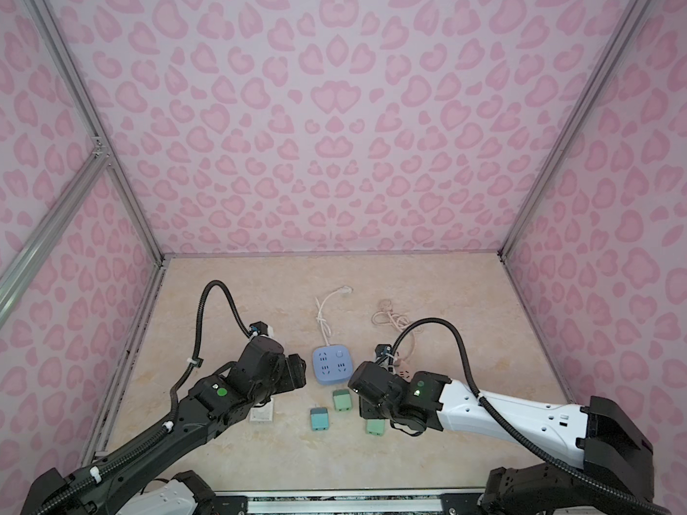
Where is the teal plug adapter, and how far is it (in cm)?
(320, 418), 86.2 cm
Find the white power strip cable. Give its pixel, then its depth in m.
(345, 290), 1.112 m
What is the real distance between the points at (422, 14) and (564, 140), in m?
0.491
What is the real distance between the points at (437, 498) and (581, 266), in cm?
68.0
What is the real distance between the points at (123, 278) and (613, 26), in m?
1.345
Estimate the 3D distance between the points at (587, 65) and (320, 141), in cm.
62.8
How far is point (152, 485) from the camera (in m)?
0.480
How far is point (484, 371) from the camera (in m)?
0.954
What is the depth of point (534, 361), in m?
0.979
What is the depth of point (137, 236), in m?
1.158
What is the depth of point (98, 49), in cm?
79.4
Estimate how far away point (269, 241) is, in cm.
123.2
